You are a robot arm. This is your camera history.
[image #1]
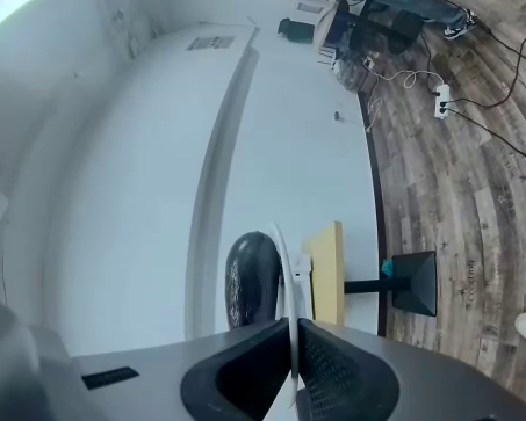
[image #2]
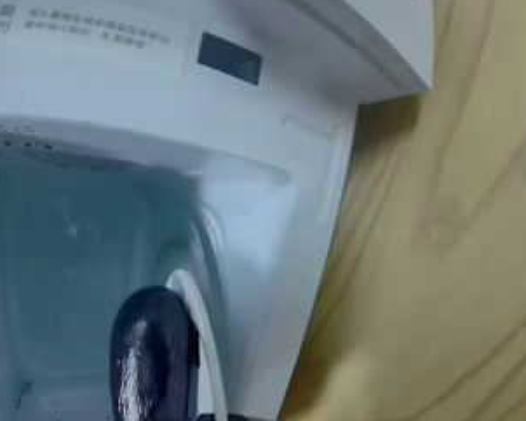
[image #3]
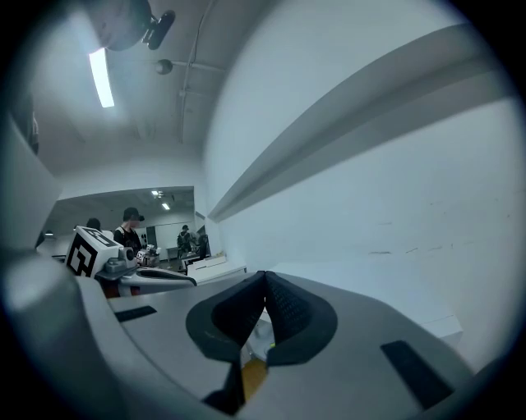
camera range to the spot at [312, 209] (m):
0.5
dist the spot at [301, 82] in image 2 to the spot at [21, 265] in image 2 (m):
0.3
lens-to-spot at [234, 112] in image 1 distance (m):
1.6
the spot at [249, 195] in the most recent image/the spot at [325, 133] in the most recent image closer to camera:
spot at [325, 133] in the most recent image
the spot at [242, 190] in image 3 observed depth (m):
1.1
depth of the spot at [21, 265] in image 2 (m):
0.2
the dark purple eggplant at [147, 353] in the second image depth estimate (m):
0.1
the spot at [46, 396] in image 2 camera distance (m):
0.2
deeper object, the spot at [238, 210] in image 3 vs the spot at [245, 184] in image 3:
spot at [238, 210] in image 3
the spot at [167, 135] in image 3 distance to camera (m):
2.0
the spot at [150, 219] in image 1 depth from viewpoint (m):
1.1
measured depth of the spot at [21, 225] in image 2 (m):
0.2
